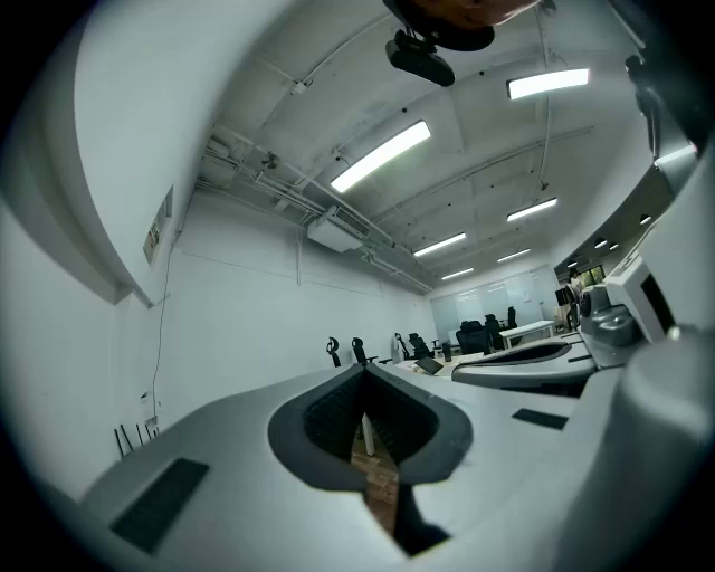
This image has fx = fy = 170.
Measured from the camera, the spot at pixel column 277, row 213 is 2.26 metres away.
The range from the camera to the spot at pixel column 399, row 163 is 1.97 metres.
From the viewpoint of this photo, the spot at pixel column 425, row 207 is 3.07 metres away.
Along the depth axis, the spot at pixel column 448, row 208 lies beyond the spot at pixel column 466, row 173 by 1.09 metres.
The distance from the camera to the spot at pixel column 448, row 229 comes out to 3.84 metres.
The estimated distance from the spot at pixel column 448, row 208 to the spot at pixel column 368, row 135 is 2.37 metres.
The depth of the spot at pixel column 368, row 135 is 1.52 metres.
